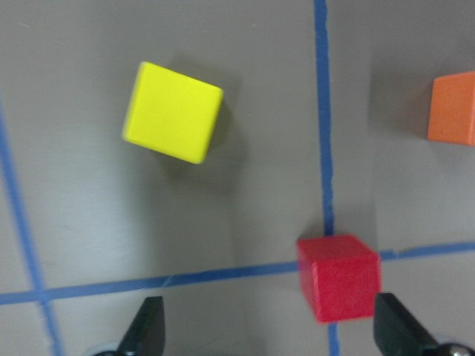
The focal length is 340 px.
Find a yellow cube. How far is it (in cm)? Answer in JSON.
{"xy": [174, 107], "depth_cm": 19.0}
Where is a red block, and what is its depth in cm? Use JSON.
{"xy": [338, 267], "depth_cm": 21.6}
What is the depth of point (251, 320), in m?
0.272
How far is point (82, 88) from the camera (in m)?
0.230
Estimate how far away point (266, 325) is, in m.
0.273
